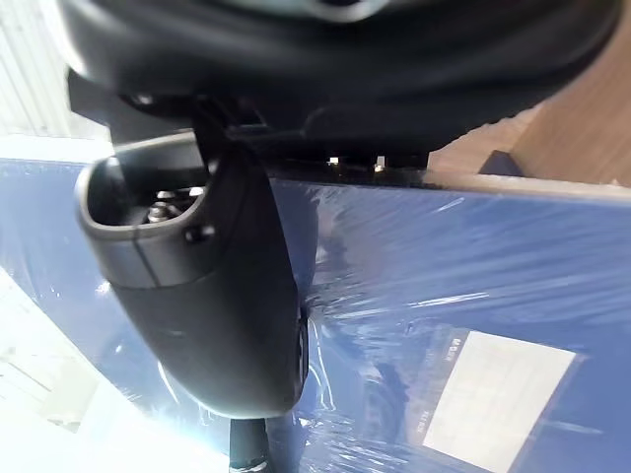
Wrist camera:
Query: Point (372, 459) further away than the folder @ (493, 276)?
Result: yep
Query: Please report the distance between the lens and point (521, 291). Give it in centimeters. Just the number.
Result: 11.4
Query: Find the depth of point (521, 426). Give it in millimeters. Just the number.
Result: 149
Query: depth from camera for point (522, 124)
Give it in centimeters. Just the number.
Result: 63.9
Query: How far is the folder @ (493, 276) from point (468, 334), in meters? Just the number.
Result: 0.034
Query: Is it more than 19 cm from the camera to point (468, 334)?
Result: nope
